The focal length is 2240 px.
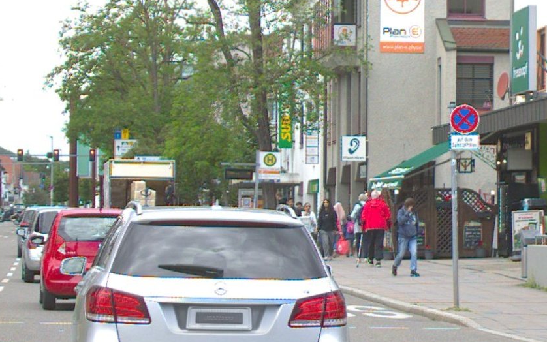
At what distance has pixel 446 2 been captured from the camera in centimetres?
7531

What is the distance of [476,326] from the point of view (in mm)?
27644

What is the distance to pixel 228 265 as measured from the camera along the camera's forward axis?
13750 millimetres

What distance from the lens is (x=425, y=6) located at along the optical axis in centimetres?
7521

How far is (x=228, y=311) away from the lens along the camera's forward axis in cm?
1373

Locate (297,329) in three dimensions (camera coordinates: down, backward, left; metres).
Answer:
(0.97, -13.77, -0.15)

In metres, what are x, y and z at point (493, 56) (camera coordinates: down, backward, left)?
(-3.78, -73.98, -7.31)

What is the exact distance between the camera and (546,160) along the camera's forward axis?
59.2 m

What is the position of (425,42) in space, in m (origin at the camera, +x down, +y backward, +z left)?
(-4.28, -75.19, -5.13)

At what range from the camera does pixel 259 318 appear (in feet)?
45.1

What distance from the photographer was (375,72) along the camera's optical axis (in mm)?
79010

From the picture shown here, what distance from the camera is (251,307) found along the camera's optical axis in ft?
44.9
